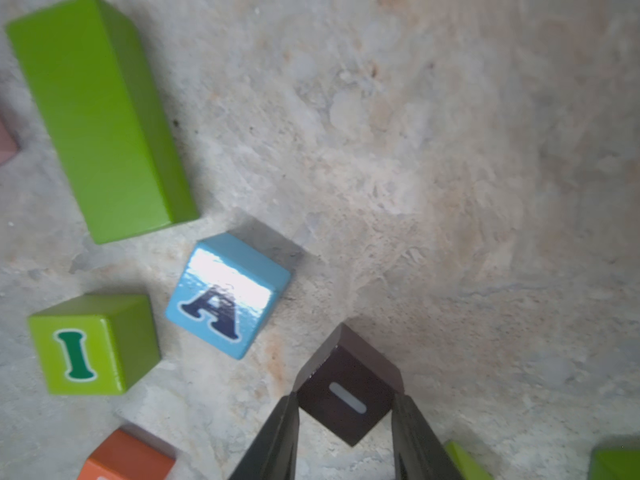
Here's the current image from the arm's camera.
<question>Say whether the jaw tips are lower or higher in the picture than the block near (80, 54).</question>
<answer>lower</answer>
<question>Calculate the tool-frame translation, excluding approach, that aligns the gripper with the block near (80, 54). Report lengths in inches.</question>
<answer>3 to the left, then 4 up</answer>
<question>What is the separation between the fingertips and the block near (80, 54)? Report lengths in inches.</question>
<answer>5</answer>
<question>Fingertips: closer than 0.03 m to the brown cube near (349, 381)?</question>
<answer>yes</answer>
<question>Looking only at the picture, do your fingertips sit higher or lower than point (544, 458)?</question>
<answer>higher</answer>
